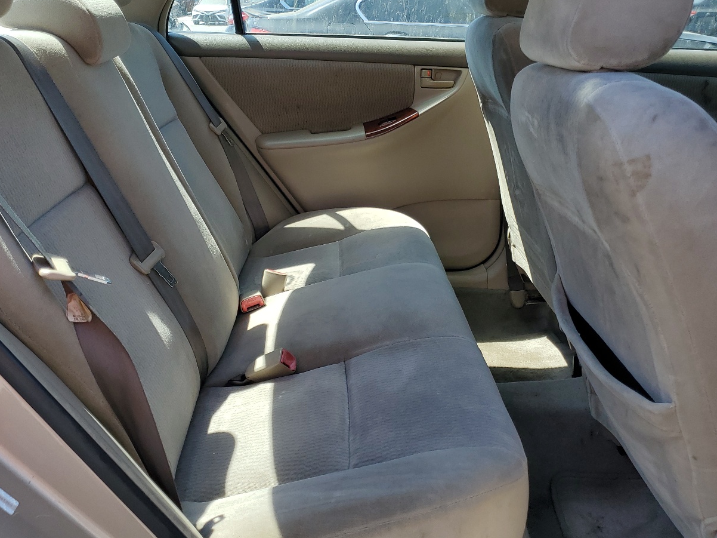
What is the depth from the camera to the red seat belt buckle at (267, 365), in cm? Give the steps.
Edge pixels: (245, 372), (296, 361)
True size parallel to the image plane: about 10.2 cm
Apparent size = sqrt((296 - 245)^2 + (372 - 361)^2) = 52 px
Focal length: about 720 px
Distance from the camera = focal length * true size / apparent size = 720 * 10.2 / 52 = 141.2 cm
